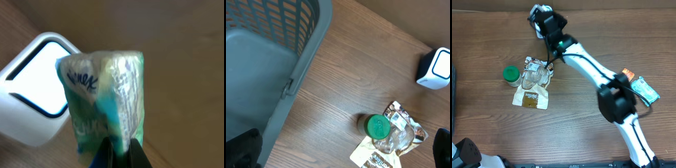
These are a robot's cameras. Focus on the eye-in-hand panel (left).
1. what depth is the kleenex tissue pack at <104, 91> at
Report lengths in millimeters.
about 80 millimeters
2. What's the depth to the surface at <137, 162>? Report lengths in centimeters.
about 6.5 centimeters
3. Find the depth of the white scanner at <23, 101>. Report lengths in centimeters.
about 19.2 centimeters
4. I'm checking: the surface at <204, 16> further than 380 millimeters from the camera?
no
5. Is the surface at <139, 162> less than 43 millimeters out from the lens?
no
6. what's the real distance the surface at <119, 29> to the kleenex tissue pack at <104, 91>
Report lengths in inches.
about 7.9 inches
